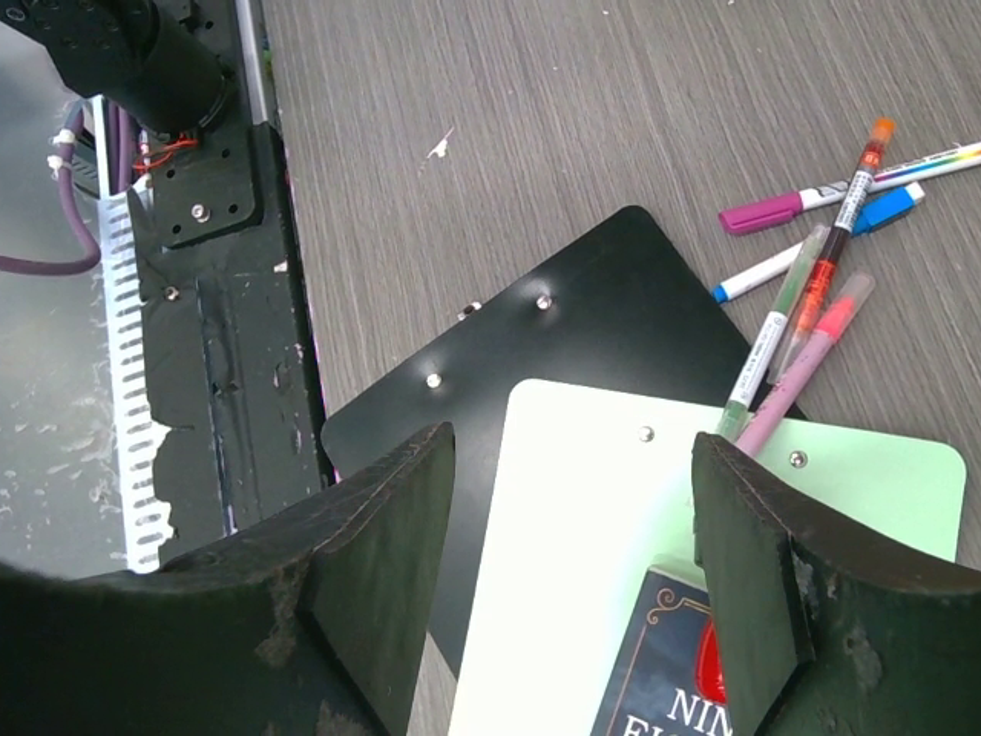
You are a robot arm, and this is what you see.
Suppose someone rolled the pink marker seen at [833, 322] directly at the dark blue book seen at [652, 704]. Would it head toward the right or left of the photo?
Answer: left
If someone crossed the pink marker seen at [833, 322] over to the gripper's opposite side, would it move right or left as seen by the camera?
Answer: left
